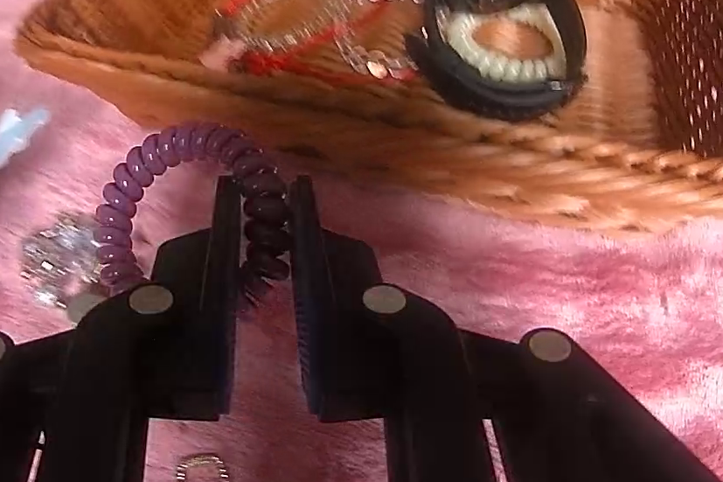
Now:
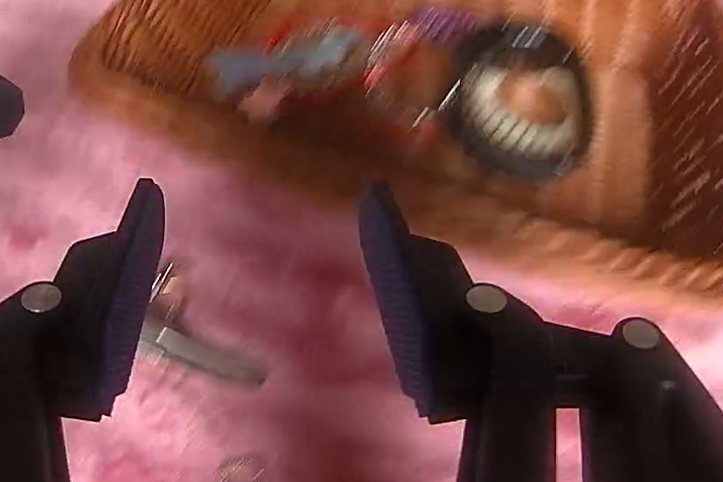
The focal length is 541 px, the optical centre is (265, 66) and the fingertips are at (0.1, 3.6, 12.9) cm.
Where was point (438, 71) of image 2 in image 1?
[410, 22]
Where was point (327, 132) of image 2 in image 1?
[294, 88]
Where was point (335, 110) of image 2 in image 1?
[302, 67]
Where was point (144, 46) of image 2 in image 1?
[99, 20]
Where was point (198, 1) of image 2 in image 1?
out of view
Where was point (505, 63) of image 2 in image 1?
[477, 1]
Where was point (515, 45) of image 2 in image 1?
out of view
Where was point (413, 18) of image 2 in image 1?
out of view
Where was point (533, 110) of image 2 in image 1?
[515, 46]
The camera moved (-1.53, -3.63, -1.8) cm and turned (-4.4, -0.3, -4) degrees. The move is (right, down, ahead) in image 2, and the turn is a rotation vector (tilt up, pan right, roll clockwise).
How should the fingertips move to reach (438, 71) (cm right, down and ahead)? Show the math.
Same point in image 1: (410, 22)
Lens distortion: small
Corrected for the turn = (410, 22) rotated by (4.4, 0.3, 4) degrees = (418, -10)
Parallax in y = -10 − 71 = -81 px
Pixels from centre = -10 − 66 = -76 px
Depth = (focal length × move down − pixels from centre × move ahead) ÷ parallax = (541 × (-3.63) − (-76) × (-1.8)) ÷ (-81) = (-1963.83 − 136.8) ÷ (-81) = -2100.63 ÷ (-81) = 25.9 cm
Right of the camera ≈ 8.6 cm
Down from the camera ≈ 0.3 cm
From the fingertips = (right, down, depth) − fingertips = (8.6, 0.3, 25.9) − (0.1, 3.6, 12.9) = (8.5, -3.3, 13.0) cm
If I closed now, would that point be between the fingertips? no
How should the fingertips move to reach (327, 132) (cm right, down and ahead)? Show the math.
Same point in image 1: (294, 88)
Lens distortion: small
Corrected for the turn = (294, 88) rotated by (4.4, 0.3, 4) degrees = (297, 49)
Parallax in y = 49 − 132 = -83 px
Pixels from centre = 49 − 66 = -17 px
Depth = (focal length × move down − pixels from centre × move ahead) ÷ parallax = (541 × (-3.63) − (-17) × (-1.8)) ÷ (-83) = (-1963.83 − 30.6) ÷ (-83) = -1994.43 ÷ (-83) = 24.0 cm
Right of the camera = (x − centre x) × depth ÷ focal length = (327 − 265) × 24.0 ÷ 541 = 2.8 cm
Down from the camera = (y − centre y) × depth ÷ focal length = (132 − 66) × 24.0 ÷ 541 = 2.9 cm
From the fingertips = (right, down, depth) − fingertips = (2.8, 2.9, 24.0) − (0.1, 3.6, 12.9) = (2.7, -0.7, 11.1) cm
If I closed now, would that point be between the fingertips? no
